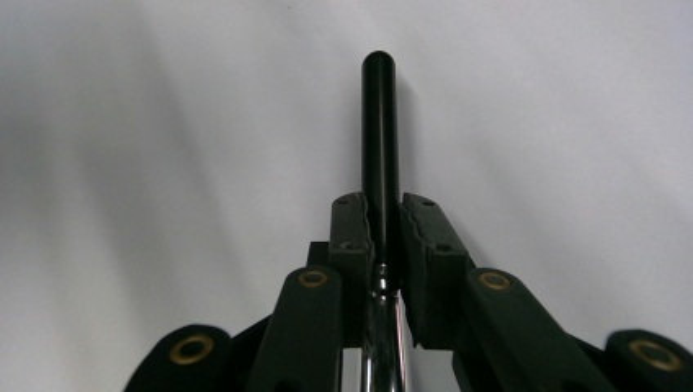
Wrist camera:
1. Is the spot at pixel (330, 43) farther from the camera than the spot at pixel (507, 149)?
Yep
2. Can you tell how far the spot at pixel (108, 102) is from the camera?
Roughly 15.5 centimetres
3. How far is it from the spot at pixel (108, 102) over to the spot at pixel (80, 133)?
Roughly 1.7 centimetres
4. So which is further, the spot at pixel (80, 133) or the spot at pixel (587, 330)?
The spot at pixel (80, 133)
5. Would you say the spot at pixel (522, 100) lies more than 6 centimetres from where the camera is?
Yep
